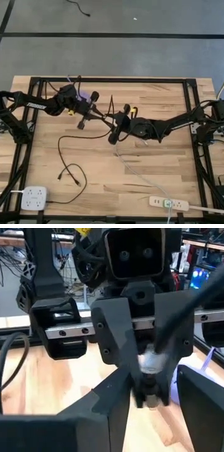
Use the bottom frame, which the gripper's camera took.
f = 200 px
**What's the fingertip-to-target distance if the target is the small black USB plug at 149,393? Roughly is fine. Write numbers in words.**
Eleven millimetres.

